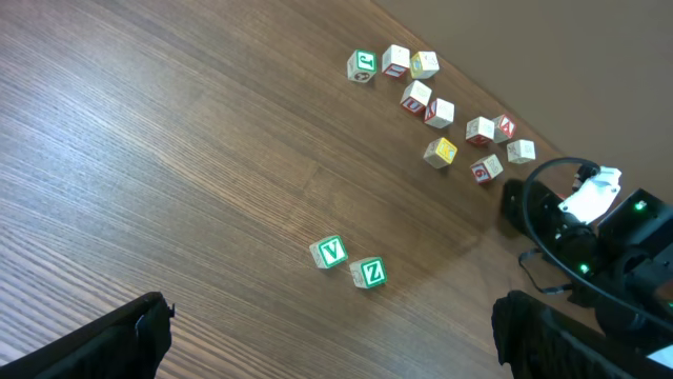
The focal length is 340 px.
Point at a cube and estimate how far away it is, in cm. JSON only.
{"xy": [368, 268], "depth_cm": 40.5}
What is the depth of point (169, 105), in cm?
38.8
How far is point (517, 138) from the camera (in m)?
0.59
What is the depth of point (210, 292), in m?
0.36
